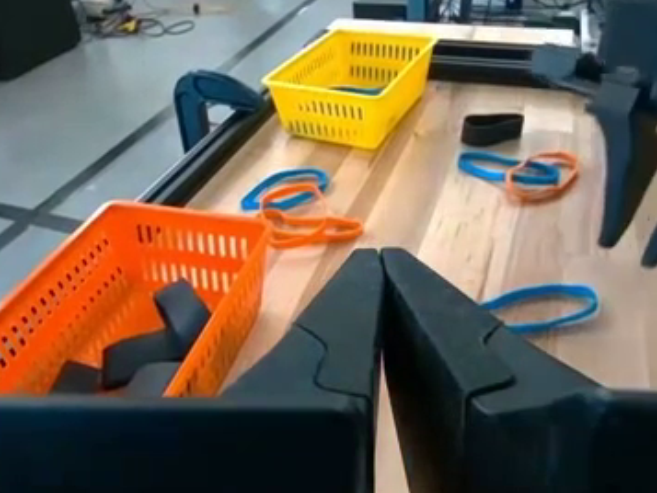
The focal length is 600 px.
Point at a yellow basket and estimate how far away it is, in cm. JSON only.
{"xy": [356, 59], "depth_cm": 62.7}
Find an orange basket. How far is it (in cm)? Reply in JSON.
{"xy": [144, 245], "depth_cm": 36.8}
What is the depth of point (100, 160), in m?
2.336
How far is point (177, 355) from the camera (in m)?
0.298
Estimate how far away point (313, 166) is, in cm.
49.8
